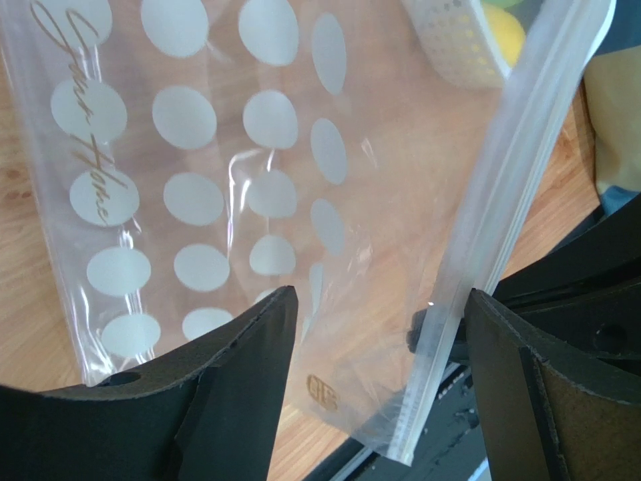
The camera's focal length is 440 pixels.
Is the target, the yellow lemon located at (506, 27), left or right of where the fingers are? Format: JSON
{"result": "right"}
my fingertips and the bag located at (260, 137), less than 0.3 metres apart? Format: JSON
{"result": true}
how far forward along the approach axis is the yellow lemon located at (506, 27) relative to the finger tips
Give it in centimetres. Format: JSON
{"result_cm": 28.3}
